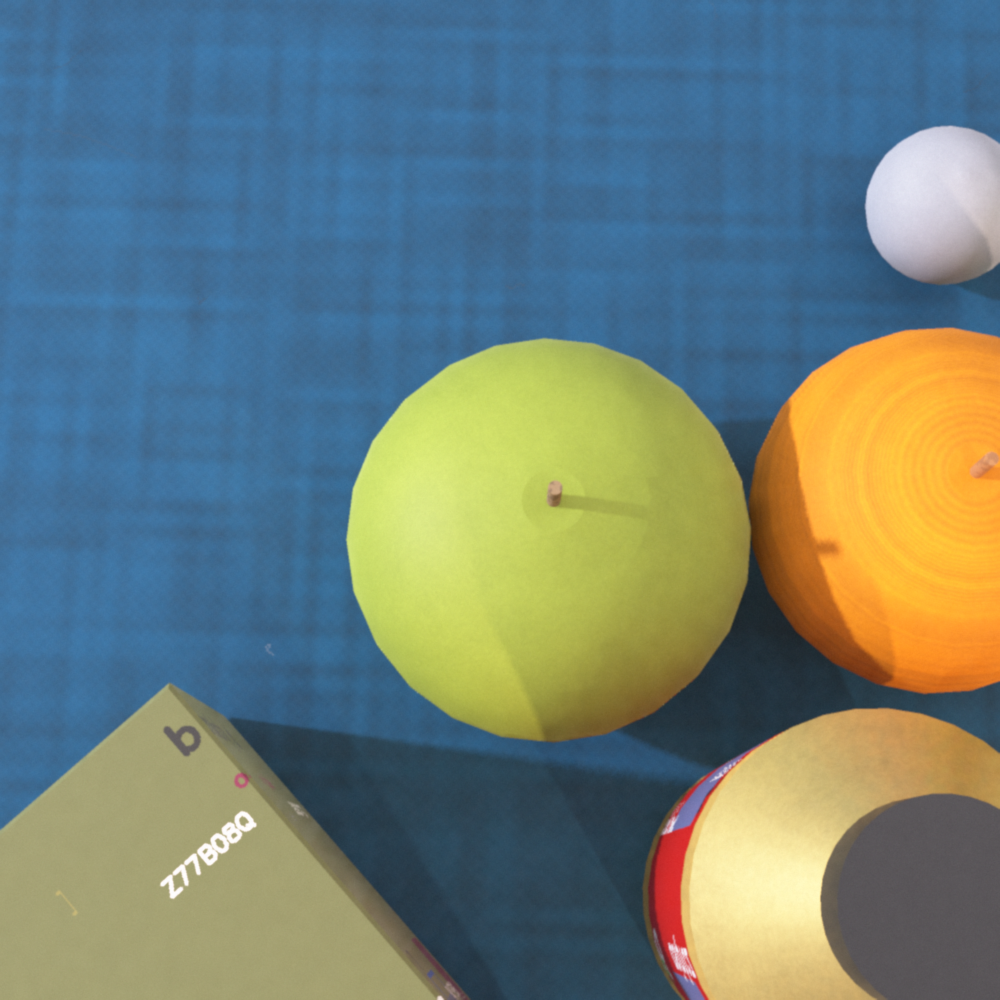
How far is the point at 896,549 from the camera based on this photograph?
12.56 inches

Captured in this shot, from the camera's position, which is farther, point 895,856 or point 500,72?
point 500,72

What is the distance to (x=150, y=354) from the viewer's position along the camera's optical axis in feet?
1.29

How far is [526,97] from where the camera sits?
40.6 centimetres

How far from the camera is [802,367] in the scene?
0.39m

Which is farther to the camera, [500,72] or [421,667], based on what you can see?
[500,72]

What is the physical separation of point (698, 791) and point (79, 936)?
11.5 centimetres

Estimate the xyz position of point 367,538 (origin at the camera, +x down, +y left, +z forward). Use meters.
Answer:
(0.007, 0.025, 0.327)

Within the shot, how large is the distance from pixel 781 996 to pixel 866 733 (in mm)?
43

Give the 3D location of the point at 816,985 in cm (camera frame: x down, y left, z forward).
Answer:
(7.1, -4.6, 25.5)

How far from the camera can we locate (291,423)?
1.276 ft

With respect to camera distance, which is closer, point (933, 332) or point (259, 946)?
point (259, 946)

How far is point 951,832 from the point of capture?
0.24 metres

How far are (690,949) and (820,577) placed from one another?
80mm

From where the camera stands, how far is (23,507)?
0.39 m

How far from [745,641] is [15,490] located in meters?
0.16

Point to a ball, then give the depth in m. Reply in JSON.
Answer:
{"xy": [938, 205], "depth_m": 0.366}

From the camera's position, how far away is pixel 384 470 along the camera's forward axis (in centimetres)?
32.6
